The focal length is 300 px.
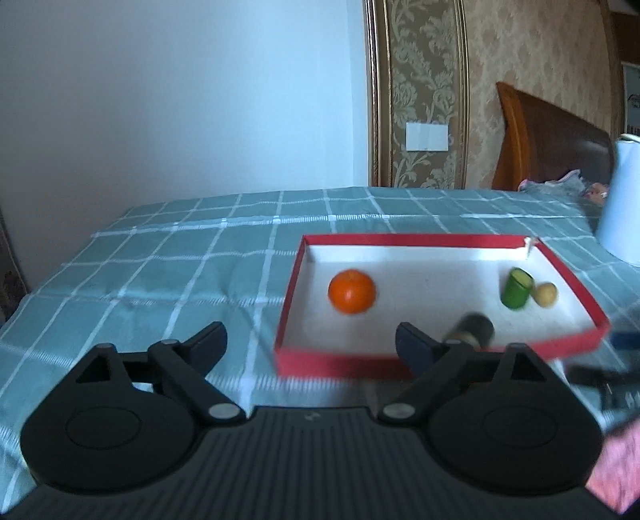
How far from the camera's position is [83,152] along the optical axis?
659 mm

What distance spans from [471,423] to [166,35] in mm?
961

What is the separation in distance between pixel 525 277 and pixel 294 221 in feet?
1.172

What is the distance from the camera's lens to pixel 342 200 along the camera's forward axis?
58.1 cm

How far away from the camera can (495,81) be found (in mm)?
900

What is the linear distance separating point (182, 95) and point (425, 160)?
77.2cm

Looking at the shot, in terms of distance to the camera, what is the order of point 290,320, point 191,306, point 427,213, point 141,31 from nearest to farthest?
point 290,320, point 191,306, point 427,213, point 141,31

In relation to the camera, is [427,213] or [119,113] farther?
[119,113]

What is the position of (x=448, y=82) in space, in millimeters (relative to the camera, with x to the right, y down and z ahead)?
(454, -568, 799)

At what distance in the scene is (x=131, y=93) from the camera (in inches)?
25.39

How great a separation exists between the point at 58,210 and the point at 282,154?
75.4 cm

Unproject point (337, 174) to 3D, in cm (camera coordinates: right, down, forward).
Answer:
(7.9, -24.7, 91.6)

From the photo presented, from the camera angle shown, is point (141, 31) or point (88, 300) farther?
point (141, 31)

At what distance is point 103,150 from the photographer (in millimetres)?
684

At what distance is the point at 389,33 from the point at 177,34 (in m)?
0.608

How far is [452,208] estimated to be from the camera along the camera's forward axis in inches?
21.00

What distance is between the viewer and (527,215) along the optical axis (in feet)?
1.660

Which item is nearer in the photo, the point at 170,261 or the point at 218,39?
the point at 170,261

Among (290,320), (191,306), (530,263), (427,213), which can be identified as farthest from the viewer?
(427,213)

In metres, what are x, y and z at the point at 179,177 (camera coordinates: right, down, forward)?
(-0.389, -0.223, 0.800)

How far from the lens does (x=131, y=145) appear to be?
2.336 feet

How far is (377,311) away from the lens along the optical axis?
0.278 metres

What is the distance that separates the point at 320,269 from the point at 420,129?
717 mm
